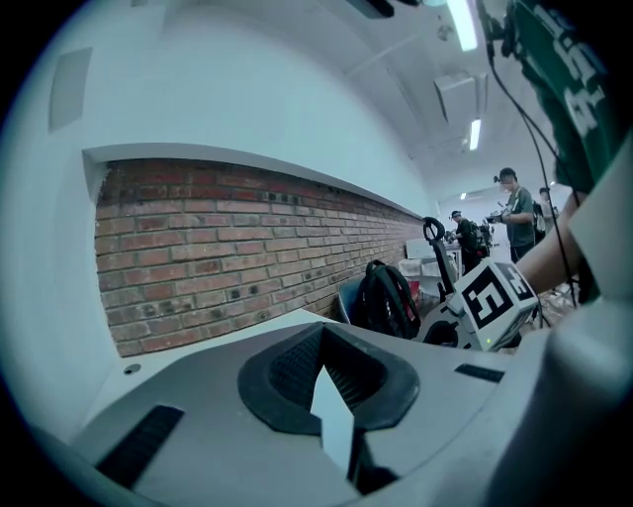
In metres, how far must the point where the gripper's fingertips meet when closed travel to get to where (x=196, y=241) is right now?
0.58

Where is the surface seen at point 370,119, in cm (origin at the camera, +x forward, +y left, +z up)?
(136.3, -59.9, 155.3)

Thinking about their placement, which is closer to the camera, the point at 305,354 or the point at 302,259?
the point at 305,354

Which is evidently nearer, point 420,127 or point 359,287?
point 359,287

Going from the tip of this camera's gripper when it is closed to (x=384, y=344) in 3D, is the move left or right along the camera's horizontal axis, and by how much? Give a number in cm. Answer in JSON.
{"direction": "right", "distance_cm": 2.9}

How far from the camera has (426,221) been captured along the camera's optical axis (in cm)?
84.2

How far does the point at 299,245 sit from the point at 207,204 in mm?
452

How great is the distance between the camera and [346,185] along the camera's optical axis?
915 millimetres

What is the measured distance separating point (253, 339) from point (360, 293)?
0.71 meters

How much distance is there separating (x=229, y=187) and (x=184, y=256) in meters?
0.33

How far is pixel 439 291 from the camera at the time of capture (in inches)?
32.28

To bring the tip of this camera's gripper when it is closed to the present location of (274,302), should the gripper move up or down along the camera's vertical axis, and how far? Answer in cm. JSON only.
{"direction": "down", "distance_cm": 17.5}

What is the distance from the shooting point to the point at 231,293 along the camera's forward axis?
20.55 inches

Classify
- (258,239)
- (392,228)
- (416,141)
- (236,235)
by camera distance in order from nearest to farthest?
(236,235) < (258,239) < (392,228) < (416,141)

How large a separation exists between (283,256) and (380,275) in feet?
1.51

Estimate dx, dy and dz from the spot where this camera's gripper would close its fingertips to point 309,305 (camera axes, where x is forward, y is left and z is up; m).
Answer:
(0.647, 0.061, -0.230)

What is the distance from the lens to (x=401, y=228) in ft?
6.02

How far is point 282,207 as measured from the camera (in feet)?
2.32

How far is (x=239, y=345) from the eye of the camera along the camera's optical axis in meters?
0.07

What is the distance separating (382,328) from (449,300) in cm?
57.8

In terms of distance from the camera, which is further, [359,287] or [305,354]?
[359,287]

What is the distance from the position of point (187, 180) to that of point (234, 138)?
243 millimetres

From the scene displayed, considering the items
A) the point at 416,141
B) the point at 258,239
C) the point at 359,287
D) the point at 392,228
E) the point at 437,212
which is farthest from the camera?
the point at 437,212

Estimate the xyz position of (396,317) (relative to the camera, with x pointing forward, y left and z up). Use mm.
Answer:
(667, -385, -331)

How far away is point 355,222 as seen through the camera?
1.11 meters

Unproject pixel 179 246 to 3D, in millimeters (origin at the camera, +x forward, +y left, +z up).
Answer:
(411, 490, 19)

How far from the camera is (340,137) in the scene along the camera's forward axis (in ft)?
2.87
